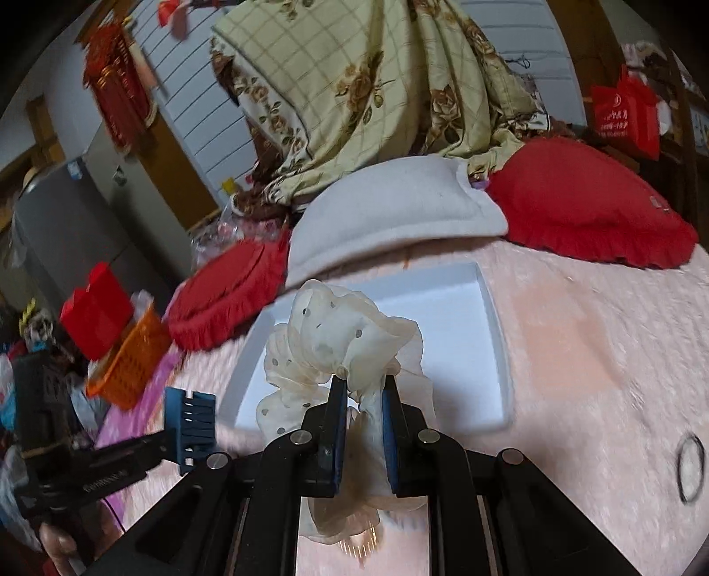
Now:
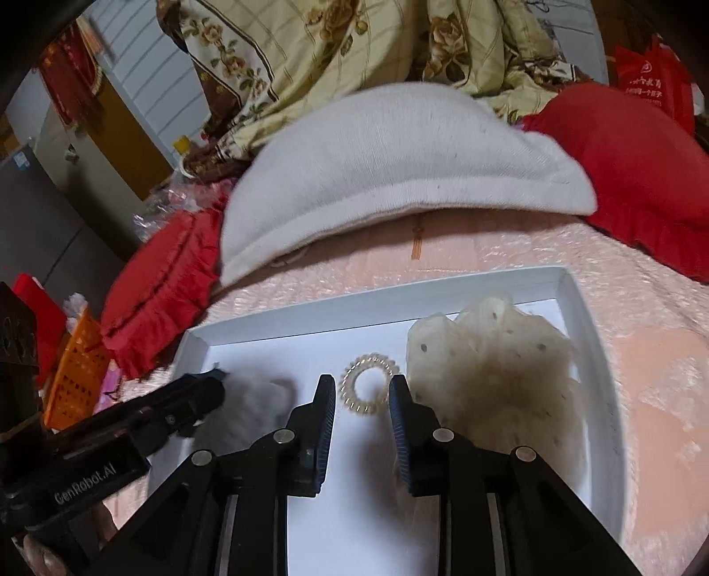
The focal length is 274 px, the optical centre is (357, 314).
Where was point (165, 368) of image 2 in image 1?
[235, 340]
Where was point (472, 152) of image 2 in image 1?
[432, 208]
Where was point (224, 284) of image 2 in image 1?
[287, 285]
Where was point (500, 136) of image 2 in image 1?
[449, 197]
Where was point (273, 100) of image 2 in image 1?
[310, 157]
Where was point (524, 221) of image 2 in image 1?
[468, 243]
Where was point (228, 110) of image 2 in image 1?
[272, 161]
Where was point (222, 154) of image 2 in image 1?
[268, 198]
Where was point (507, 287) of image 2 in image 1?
[446, 274]
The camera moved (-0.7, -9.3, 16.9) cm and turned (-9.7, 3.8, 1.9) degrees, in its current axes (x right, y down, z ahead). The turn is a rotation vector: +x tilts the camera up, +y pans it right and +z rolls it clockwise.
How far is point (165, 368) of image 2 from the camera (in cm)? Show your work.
Match in image 1: (235, 340)
Lens distortion: too large to triangulate
Depth by eye ≈ 28.6 cm
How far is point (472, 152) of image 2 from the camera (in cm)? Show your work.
Match in image 1: (432, 208)
Lens distortion: too large to triangulate
Depth by eye ≈ 16.5 cm
